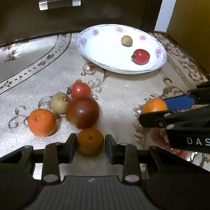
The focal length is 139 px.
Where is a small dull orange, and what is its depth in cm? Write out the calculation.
Pixel: (90, 141)
Edge pixels: (89, 128), (92, 155)
Size in the image = √((92 − 89)² + (155 − 128)²) = 27 px
Actual size ≈ 2.9 cm
Distance from the camera = focal length × actual size ÷ size in the image = 139 × 2.9 ÷ 27 = 14.9 cm
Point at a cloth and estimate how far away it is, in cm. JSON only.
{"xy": [6, 134], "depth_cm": 16.2}
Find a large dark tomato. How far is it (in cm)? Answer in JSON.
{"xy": [82, 112], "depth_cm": 15.2}
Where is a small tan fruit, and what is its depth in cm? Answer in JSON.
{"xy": [126, 40], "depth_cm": 26.8}
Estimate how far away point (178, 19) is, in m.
0.622
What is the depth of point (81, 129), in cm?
17.4
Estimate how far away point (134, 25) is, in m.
0.325
